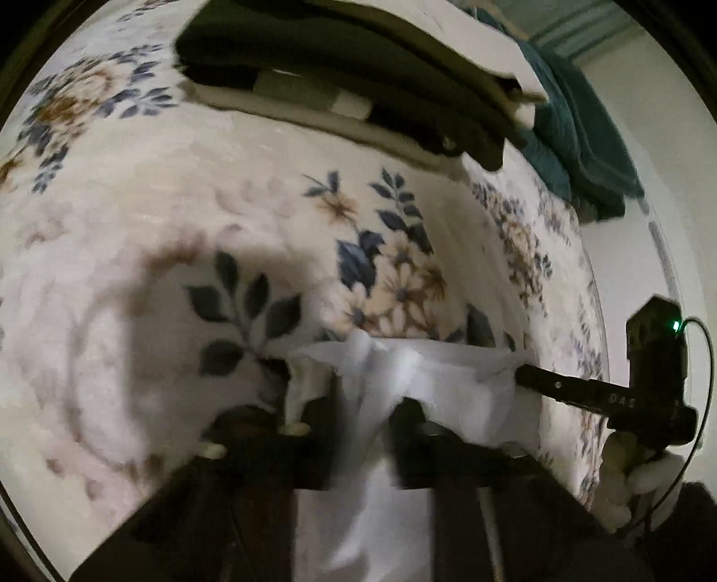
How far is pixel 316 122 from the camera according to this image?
0.208 metres

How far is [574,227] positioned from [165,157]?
1.007 meters

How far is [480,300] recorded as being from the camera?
0.267 metres

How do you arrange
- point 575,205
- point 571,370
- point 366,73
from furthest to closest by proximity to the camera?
1. point 575,205
2. point 571,370
3. point 366,73

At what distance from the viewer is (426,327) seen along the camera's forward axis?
21.6 cm

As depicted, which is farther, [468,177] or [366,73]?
[468,177]

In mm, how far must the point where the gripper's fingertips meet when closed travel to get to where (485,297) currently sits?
206

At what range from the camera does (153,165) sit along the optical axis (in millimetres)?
138

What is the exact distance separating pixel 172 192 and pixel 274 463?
6.94 inches

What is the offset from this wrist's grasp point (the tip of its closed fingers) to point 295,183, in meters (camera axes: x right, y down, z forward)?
(-0.047, -0.131, 0.061)

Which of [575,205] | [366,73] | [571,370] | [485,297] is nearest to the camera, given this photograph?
[366,73]

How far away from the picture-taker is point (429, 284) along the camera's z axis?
9.19 inches

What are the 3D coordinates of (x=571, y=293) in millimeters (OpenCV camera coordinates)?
(497, -36, 488)

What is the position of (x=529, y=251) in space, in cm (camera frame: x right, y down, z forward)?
(29.6, -9.6, 39.1)

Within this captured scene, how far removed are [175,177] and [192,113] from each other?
0.082m

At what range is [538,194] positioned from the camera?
20.58 inches

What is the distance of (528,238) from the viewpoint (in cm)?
40.3

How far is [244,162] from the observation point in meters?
0.174

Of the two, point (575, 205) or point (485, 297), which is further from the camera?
point (575, 205)

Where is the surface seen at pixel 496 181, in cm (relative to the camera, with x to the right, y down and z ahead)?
(24.1, -21.8, 39.0)

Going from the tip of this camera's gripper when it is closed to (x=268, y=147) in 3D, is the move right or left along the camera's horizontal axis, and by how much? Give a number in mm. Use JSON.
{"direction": "left", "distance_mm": 72}

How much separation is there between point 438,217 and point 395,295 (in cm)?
11.6

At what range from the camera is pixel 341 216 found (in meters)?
0.204

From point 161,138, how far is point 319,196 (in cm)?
14.7

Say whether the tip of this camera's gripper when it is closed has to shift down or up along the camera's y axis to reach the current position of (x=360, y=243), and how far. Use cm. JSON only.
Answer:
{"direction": "up", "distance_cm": 8.5}

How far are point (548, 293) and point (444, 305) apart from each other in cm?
30.8
